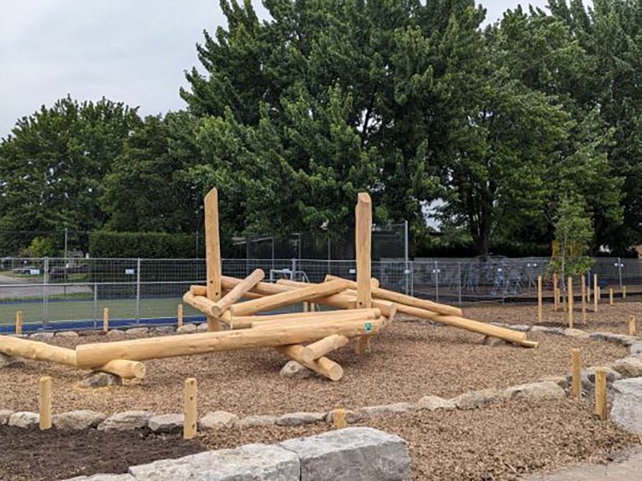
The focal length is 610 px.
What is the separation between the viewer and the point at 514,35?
26696 mm

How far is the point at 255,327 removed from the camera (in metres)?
8.37

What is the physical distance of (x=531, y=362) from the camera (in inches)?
368

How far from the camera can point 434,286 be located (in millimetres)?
22559

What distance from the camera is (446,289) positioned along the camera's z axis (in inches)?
896

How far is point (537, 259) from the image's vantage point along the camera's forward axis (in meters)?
25.6

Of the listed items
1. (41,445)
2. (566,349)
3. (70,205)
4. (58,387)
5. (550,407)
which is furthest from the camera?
(70,205)

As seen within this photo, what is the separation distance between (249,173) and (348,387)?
1331 centimetres

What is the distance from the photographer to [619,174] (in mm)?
29271

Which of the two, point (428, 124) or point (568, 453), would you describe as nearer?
point (568, 453)

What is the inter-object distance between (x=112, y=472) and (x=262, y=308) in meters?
5.59

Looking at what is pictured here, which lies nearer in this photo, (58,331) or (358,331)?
(358,331)

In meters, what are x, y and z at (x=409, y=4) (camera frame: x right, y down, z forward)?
(3.02, -8.08, 20.77)

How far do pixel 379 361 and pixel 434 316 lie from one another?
1932 millimetres

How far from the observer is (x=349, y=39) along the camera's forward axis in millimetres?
19806

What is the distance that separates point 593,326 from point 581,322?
78 cm

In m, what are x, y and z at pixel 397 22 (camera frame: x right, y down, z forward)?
(2.57, -7.33, 20.37)

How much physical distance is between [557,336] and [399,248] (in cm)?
635

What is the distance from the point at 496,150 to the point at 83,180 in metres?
32.9

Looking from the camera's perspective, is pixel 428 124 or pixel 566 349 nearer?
pixel 566 349

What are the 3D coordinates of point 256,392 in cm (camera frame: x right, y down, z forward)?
(-79, 185, 740)

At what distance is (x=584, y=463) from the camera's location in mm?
5072

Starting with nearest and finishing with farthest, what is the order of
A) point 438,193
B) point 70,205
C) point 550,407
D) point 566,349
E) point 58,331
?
point 550,407 → point 566,349 → point 58,331 → point 438,193 → point 70,205
